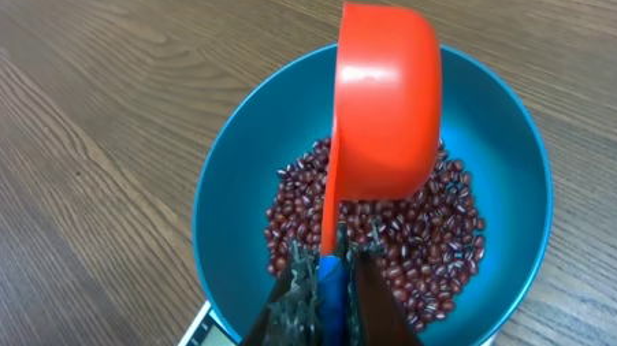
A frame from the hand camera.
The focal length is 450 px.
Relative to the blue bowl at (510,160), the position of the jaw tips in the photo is lower.
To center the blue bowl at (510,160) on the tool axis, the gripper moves 0.082 meters right and 0.044 meters down.
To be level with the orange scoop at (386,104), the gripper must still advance 0.031 meters.
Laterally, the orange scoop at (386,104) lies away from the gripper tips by 0.011 meters right.
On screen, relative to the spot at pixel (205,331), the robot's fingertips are higher.
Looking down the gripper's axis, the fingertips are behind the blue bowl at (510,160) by 0.118 meters.
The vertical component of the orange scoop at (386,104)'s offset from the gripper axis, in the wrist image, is 0.025 meters up.
